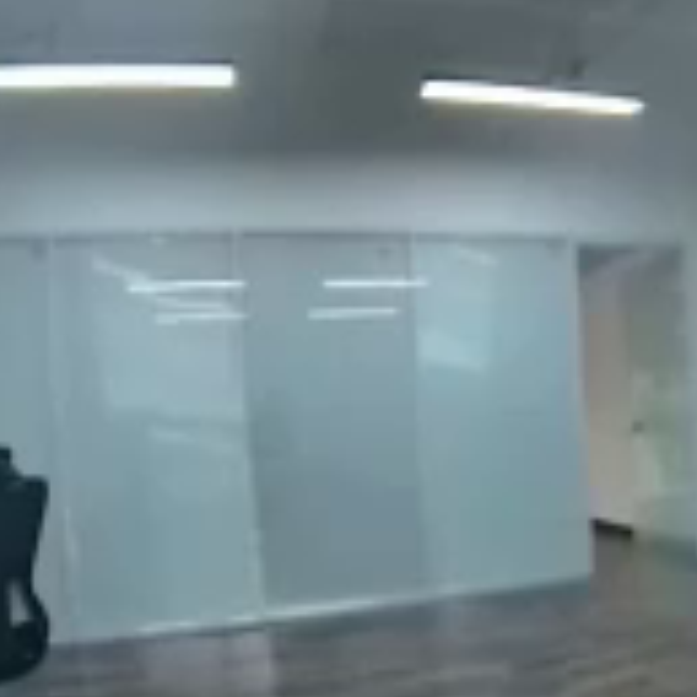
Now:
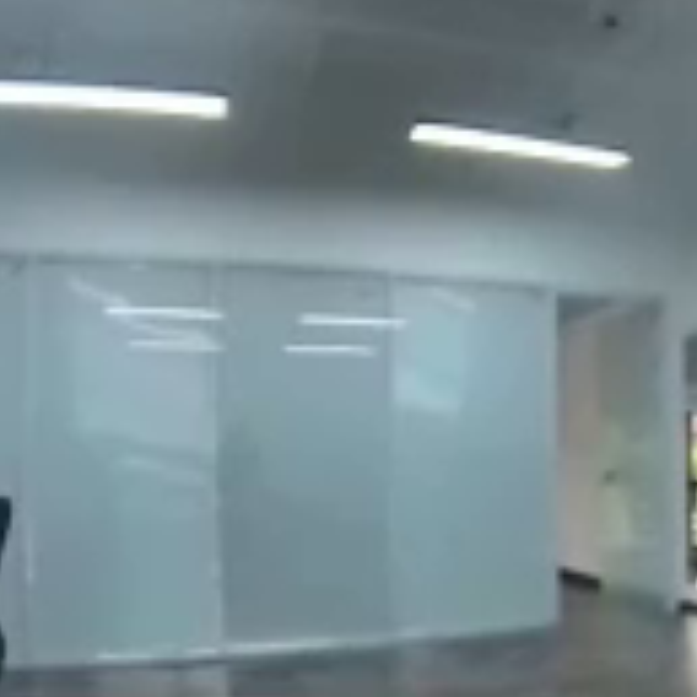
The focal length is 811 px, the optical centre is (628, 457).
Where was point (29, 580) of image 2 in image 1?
[70, 557]
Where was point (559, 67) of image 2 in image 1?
[566, 16]
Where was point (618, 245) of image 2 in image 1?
[636, 194]
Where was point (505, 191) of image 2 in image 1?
[520, 144]
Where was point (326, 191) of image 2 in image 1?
[341, 155]
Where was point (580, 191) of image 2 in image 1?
[596, 141]
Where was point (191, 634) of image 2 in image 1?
[233, 601]
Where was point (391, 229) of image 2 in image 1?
[408, 189]
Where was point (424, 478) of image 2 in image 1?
[453, 436]
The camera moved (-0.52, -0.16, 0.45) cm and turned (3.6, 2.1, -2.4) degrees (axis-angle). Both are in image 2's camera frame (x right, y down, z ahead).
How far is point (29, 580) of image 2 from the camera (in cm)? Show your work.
In image 1: (70, 557)
Lens distortion: too large to triangulate
Depth ≈ 346.3 cm
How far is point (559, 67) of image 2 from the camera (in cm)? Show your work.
In image 1: (566, 16)
Lens distortion: too large to triangulate
Depth ≈ 408.7 cm
